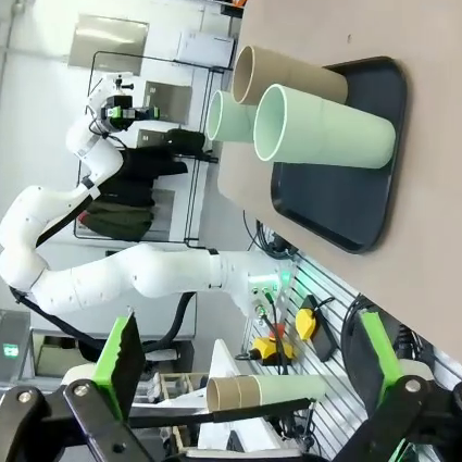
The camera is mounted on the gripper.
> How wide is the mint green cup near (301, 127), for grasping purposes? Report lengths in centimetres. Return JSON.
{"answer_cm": 7.1}
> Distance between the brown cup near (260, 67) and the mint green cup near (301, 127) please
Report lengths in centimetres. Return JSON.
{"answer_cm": 14.7}
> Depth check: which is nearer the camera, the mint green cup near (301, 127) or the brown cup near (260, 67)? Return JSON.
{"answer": "mint green cup"}
